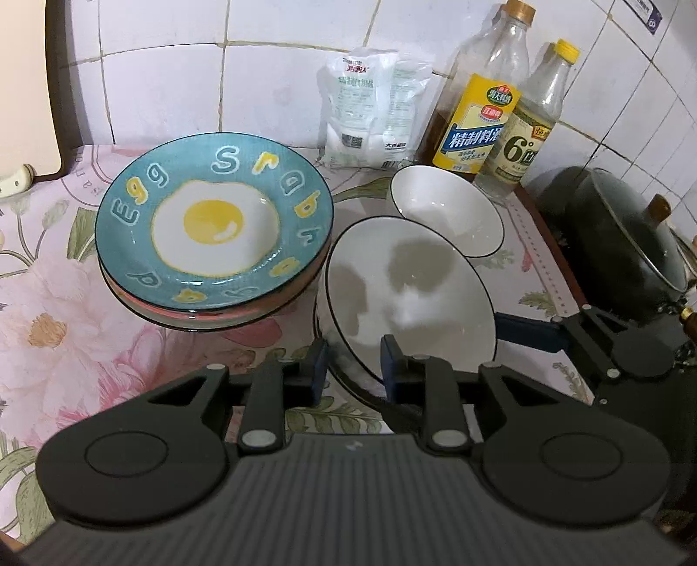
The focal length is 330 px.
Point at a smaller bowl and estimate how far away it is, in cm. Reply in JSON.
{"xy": [444, 213], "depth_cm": 33.9}
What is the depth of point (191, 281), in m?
0.220
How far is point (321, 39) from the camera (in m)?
0.281
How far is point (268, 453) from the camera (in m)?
0.057
